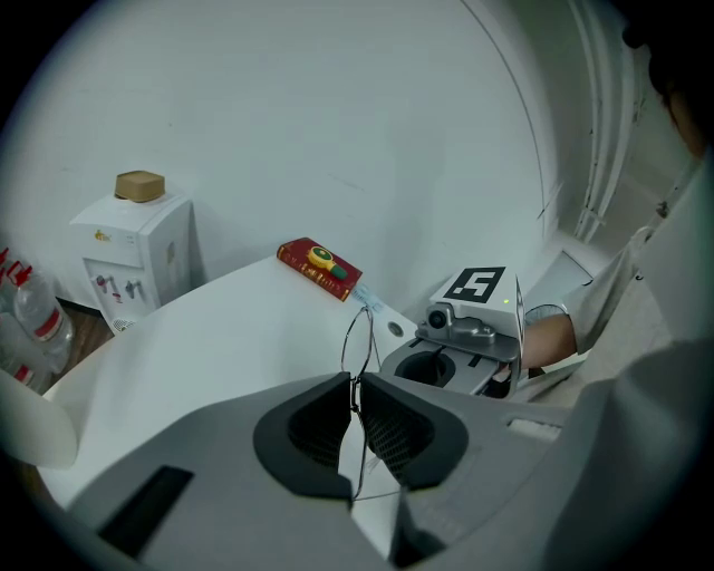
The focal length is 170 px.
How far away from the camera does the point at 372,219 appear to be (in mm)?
747

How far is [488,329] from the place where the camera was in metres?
0.12

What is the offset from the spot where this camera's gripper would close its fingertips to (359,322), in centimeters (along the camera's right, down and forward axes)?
(0.1, 5.4, 40.5)

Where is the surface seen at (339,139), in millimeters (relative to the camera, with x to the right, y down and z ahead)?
(-60, -521, 477)

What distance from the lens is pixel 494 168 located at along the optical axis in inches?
28.65

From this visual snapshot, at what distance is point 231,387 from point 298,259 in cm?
40.1

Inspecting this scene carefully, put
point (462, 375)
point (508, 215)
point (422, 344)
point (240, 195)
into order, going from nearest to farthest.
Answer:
point (462, 375), point (422, 344), point (240, 195), point (508, 215)

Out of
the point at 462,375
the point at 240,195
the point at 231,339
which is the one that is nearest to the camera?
the point at 462,375

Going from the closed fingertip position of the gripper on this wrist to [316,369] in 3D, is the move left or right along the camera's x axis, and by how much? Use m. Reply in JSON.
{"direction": "left", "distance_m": 0.093}

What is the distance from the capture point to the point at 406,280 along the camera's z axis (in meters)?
1.17

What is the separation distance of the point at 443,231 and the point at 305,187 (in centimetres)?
83.5

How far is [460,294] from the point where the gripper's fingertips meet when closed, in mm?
116

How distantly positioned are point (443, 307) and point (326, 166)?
0.63 m

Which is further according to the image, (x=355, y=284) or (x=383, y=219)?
(x=383, y=219)

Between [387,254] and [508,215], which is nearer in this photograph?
[387,254]

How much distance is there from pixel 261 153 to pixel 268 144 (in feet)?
0.12

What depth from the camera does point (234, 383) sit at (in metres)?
0.23

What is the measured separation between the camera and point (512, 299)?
0.11 m

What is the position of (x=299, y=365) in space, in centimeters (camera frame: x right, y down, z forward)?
(-11.7, 15.7, 31.8)

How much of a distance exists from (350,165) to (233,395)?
74.7 centimetres

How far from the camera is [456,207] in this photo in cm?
86.0

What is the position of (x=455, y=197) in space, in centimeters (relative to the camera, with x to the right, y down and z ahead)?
(55.8, -51.3, 80.6)

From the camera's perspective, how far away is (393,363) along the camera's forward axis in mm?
161

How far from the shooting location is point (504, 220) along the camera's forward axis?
3.629ft

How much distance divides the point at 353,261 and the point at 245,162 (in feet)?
2.10

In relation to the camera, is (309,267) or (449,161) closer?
(309,267)

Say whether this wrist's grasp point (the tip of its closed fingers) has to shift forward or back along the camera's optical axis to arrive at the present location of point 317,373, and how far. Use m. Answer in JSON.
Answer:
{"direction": "forward", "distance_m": 0.215}
